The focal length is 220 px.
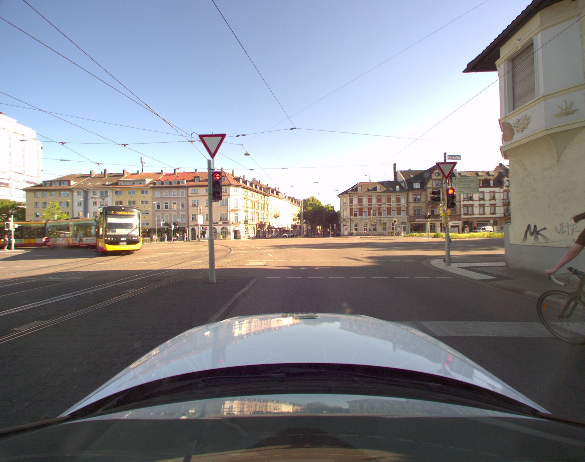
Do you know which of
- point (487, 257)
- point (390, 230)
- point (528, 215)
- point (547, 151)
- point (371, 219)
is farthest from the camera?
point (390, 230)

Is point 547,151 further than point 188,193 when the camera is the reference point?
No

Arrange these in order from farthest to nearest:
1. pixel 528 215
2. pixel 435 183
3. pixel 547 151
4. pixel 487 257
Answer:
pixel 435 183
pixel 487 257
pixel 528 215
pixel 547 151

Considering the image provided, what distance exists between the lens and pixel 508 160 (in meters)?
7.46

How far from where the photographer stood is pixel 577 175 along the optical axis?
5702mm

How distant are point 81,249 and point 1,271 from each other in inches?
715

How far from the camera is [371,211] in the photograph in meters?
52.4

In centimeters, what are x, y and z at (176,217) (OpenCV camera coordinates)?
(-3206, -334, 5835)

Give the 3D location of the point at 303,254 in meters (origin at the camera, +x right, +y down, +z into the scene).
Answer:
(0.41, 1.49, 13.47)

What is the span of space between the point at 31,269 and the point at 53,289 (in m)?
6.60

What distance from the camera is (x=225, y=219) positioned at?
191 feet

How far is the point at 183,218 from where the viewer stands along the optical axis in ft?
193

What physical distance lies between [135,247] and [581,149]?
69.6 ft

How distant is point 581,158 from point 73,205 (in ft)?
281

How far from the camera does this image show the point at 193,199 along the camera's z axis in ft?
191

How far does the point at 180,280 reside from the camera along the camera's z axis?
6.69 metres

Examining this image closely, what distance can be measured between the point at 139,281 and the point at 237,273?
9.35ft

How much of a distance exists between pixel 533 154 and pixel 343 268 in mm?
6823

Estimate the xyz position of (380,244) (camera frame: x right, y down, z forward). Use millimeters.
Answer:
(7969, 1396, 20734)

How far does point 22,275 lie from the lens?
26.4 ft

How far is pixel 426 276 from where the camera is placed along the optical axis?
281 inches

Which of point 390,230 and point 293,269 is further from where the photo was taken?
point 390,230

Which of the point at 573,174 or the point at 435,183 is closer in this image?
the point at 573,174
